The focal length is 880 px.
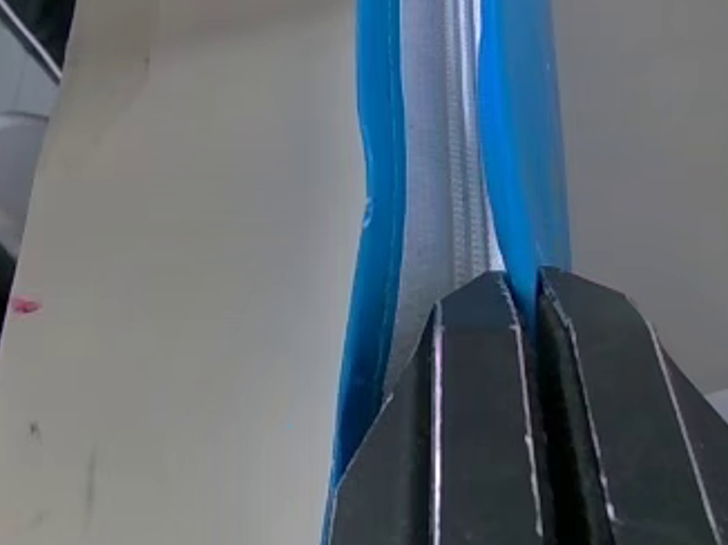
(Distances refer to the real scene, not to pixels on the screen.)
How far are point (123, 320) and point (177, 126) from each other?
57mm

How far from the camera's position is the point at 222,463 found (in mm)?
181

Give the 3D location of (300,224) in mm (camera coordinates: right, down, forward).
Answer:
(-15, -11, 204)

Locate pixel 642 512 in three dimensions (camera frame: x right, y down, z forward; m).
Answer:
(0.019, 0.017, 0.060)

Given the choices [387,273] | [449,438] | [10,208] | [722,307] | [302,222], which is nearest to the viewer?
[449,438]

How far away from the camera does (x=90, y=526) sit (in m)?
0.184

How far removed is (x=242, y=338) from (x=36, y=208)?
3.12 inches

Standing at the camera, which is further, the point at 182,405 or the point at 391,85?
the point at 182,405

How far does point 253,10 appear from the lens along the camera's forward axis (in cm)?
24.8

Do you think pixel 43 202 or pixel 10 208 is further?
pixel 10 208

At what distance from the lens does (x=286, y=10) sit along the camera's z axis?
9.57 inches

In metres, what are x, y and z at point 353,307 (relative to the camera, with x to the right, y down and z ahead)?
(-0.001, 0.004, 0.101)

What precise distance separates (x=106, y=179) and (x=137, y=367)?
0.059 m

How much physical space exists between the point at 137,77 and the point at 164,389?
0.099 m

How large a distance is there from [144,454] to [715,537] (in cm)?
14.9

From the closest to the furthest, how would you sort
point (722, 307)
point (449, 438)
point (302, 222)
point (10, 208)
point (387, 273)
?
point (449, 438) → point (387, 273) → point (722, 307) → point (302, 222) → point (10, 208)

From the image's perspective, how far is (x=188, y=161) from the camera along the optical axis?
0.227 metres

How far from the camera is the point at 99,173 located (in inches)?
9.24

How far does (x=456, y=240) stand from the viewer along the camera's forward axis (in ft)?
0.344

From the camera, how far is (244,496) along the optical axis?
0.576ft

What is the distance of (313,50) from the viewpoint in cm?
23.1

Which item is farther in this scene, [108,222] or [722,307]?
[108,222]
